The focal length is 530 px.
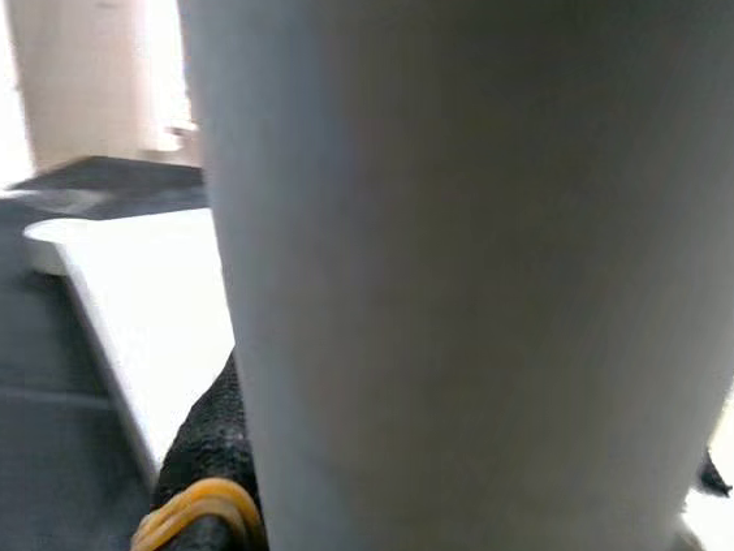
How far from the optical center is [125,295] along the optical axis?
1.120ft

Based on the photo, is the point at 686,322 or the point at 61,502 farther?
the point at 61,502

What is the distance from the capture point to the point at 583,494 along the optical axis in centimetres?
5.6

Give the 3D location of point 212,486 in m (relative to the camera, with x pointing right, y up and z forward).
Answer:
(-0.019, -0.026, 0.066)

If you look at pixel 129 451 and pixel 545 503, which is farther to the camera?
pixel 129 451

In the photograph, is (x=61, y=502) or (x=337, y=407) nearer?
(x=337, y=407)

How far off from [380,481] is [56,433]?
28.1cm

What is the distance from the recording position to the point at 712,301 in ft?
0.160

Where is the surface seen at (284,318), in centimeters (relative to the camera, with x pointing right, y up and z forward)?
(-0.8, -0.4, 5.4)

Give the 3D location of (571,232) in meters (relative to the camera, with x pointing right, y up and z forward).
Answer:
(0.017, 0.004, 0.044)

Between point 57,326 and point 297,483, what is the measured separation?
0.371 metres

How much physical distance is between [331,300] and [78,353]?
34.9 cm

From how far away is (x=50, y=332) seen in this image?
1.182 ft

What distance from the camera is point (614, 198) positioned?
0.140 ft

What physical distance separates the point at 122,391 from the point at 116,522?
0.062 metres

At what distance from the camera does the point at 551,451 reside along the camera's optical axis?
0.053 metres

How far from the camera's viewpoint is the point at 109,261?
381mm

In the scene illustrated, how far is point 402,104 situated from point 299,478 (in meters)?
0.044

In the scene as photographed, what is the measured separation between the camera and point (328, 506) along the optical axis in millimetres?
61

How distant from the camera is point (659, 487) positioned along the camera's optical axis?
0.196 feet
